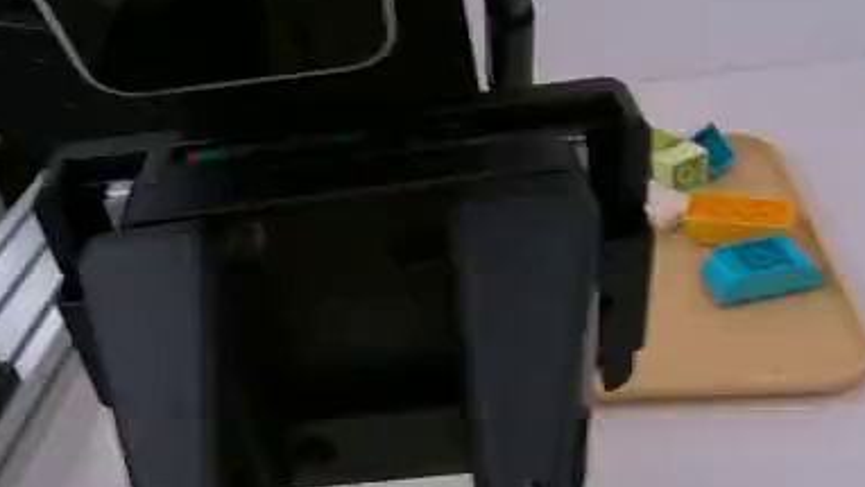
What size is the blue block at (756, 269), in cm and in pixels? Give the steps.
Physical span ≈ 6.2 cm
Edges: (703, 280), (809, 259)
Span in pixels = √((809 − 703)² + (280 − 259)²) = 108 px
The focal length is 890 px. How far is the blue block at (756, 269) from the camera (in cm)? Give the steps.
Depth = focal length × physical span / span in pixels = 890 × 6.2 / 108 = 51.1 cm
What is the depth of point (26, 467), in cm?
54.0
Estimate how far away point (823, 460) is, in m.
0.43
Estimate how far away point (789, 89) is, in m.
0.74
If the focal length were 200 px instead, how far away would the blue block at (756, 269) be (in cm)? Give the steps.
Depth = focal length × physical span / span in pixels = 200 × 6.2 / 108 = 11.5 cm
